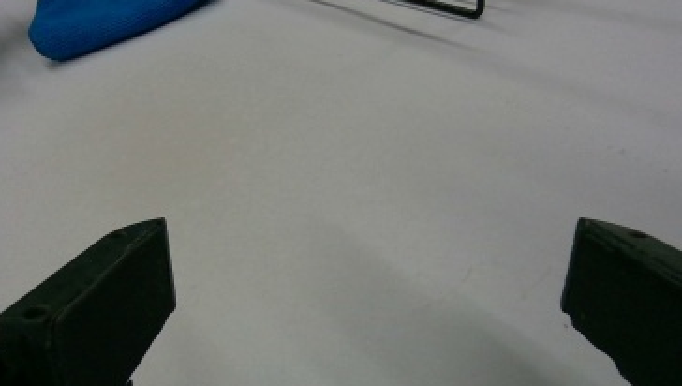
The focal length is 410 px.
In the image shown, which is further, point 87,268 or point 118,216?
point 118,216

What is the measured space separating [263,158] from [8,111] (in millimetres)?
229

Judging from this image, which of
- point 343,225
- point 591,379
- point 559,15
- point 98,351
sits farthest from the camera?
point 559,15

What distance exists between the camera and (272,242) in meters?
0.168

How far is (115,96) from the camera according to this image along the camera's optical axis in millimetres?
271

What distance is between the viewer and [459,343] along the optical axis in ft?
0.420

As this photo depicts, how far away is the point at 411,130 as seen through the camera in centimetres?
19.3

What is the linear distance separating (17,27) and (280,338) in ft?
1.474

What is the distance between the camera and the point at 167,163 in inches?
8.43

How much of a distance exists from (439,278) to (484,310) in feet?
0.059

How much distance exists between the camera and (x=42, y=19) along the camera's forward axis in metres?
0.318

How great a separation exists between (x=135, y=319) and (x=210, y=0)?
329mm

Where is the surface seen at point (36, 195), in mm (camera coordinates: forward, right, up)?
(221, -170, -2)

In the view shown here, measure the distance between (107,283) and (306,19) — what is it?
254mm

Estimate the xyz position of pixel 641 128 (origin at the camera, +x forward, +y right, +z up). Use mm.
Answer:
(167, 121, 26)

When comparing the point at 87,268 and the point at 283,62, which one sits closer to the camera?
the point at 87,268

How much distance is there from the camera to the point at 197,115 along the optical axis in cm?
23.7

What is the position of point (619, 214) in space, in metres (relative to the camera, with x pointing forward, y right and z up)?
(0.145, 0.098, -0.008)

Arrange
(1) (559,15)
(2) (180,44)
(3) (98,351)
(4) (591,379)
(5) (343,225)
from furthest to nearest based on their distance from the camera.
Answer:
1. (2) (180,44)
2. (1) (559,15)
3. (5) (343,225)
4. (4) (591,379)
5. (3) (98,351)

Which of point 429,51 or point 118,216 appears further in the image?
point 429,51

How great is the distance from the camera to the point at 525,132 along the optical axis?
17.8 centimetres

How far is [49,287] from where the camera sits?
62 millimetres
